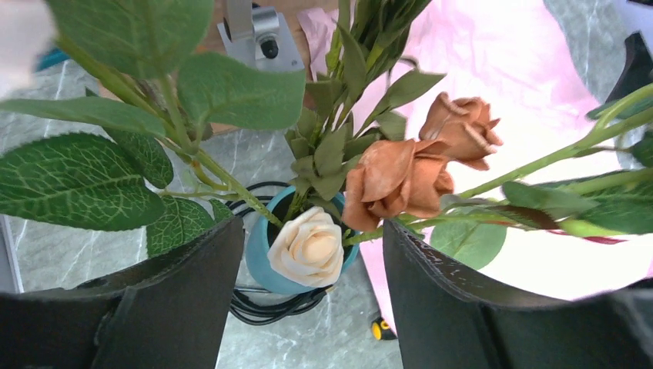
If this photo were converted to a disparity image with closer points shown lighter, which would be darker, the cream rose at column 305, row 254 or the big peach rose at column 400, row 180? the cream rose
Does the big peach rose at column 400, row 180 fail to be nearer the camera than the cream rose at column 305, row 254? no
